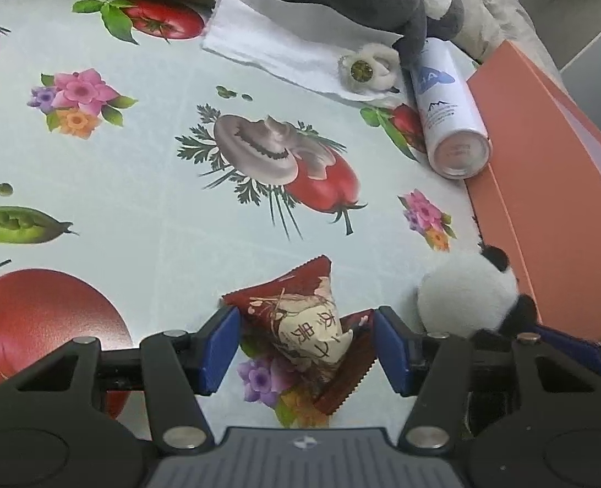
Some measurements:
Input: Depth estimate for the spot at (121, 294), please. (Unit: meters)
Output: 0.155
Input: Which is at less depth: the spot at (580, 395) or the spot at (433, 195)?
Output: spot at (580, 395)
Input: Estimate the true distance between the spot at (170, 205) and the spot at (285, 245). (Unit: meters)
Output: 0.063
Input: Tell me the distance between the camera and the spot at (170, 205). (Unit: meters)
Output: 0.191
